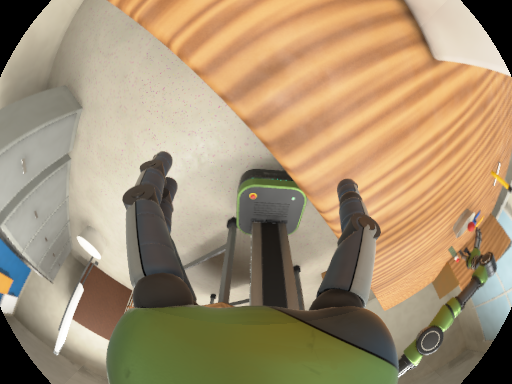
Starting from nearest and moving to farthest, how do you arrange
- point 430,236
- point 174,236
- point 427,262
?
point 430,236
point 427,262
point 174,236

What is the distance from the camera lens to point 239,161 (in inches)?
48.58

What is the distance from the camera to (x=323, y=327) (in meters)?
0.028

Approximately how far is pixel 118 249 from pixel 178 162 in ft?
7.319

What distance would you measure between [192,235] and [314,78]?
183.3cm

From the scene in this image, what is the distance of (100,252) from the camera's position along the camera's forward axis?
1.784 meters

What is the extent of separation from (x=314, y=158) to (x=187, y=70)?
1.108 metres

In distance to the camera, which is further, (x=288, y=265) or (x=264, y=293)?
(x=288, y=265)

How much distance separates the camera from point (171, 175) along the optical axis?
1.297m

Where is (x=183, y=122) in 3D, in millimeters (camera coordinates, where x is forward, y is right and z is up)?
(1054, -514, 493)

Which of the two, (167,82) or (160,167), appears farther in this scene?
(167,82)

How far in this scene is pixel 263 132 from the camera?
0.211 meters

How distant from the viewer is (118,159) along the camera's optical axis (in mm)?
1189

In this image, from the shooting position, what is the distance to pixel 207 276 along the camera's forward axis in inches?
88.99

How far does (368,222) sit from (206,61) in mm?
225

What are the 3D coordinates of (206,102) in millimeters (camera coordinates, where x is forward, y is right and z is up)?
(983, -329, 595)

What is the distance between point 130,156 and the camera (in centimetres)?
118.1

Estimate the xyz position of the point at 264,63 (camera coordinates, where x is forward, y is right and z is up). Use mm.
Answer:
(158, 10, 151)

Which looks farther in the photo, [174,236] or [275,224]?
[174,236]

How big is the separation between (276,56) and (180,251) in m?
2.208

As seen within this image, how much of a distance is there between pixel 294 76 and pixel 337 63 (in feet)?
0.203

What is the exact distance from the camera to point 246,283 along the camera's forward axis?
235.4 cm

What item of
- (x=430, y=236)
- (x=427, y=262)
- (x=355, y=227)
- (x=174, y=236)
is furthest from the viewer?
(x=174, y=236)
